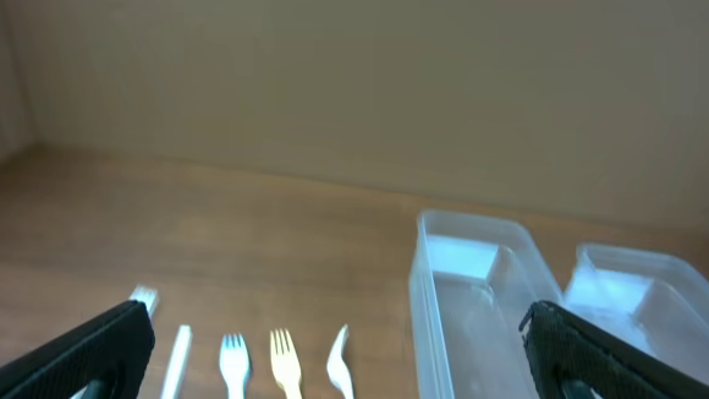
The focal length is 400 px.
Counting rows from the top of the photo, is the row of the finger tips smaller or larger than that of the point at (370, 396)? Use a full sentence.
The row number is smaller for the finger tips.
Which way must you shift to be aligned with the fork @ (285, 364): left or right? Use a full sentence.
To grasp the fork @ (285, 364), the jaws have to slide left.
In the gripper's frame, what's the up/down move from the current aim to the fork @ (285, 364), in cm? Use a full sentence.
In the eye-in-hand camera, the up/down gap between the gripper's aim and the fork @ (285, 364) is 25.8 centimeters down.
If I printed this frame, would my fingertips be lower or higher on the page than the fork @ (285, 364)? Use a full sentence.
The fingertips are higher in the frame.
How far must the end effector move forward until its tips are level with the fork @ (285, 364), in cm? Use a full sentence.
The forward offset of the fork @ (285, 364) from the gripper's fingertips along the approach axis is 19.6 centimeters.
